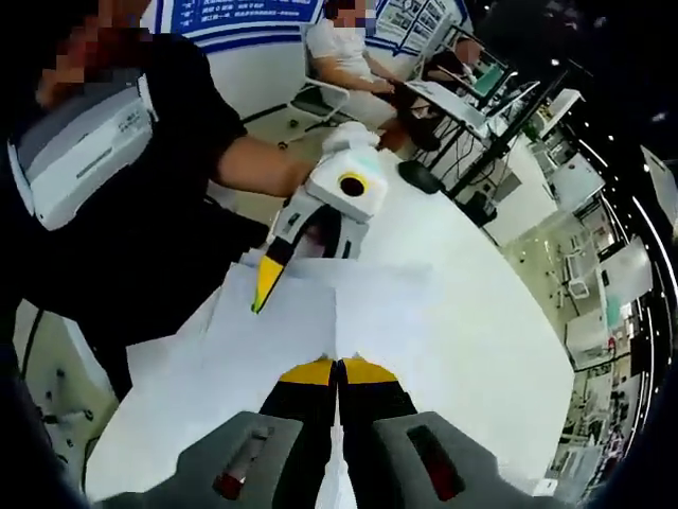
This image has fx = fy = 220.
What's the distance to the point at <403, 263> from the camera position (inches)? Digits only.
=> 13.6
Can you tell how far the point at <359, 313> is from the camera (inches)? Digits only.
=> 11.4
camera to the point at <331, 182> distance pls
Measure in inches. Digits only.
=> 7.9
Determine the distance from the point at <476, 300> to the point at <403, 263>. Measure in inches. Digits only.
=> 7.1
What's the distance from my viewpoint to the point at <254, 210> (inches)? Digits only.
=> 47.1
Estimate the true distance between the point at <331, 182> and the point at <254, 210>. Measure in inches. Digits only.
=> 44.1
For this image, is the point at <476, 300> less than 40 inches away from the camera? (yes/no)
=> yes
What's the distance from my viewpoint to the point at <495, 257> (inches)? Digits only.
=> 17.5
